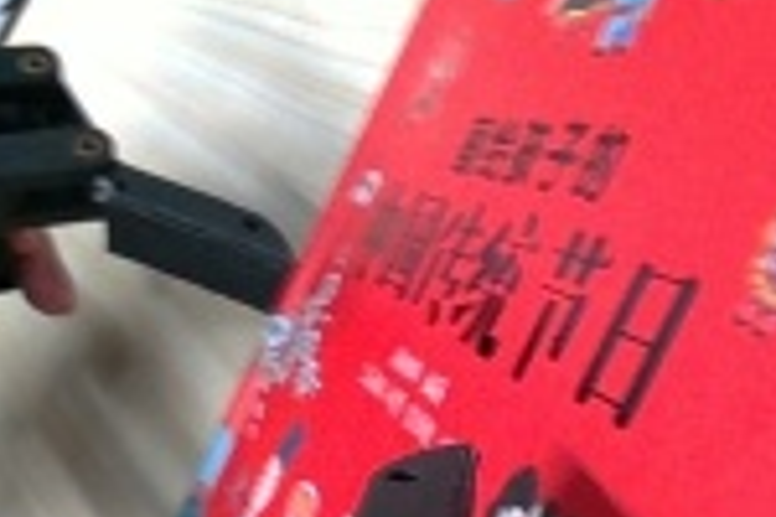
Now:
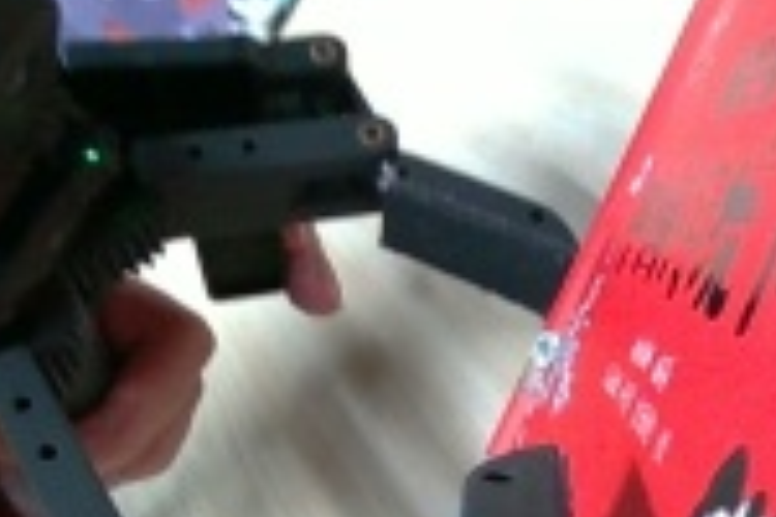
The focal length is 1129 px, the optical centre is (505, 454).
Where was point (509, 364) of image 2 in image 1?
[241, 346]
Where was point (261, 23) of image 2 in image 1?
out of view
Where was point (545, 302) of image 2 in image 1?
[270, 291]
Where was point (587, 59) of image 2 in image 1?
[298, 58]
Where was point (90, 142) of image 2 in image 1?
out of view
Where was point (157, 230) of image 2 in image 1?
out of view
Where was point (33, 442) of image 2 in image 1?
out of view
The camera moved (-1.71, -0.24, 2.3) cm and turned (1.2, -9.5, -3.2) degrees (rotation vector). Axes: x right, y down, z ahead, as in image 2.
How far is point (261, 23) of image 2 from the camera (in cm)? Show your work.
Match in image 1: out of view, so can't triangulate
Depth ~ 40.1 cm
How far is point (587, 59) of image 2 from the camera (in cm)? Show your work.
Match in image 1: (298, 58)
Lens distortion: small
Corrected for the turn = (298, 58) rotated by (-1.2, 9.5, 3.2) degrees = (509, 84)
Disparity in x = 509 - 587 = -78 px
Pixels from centre = 509 - 505 = 4 px
Depth = (focal length * move right - pixels from centre * move ahead) / disparity = (1129 * (-1.71) - 4 * 2.3) / (-78) = (-1930.59 - 9.2) / (-78) = -1939.79 / (-78) = 24.9 cm
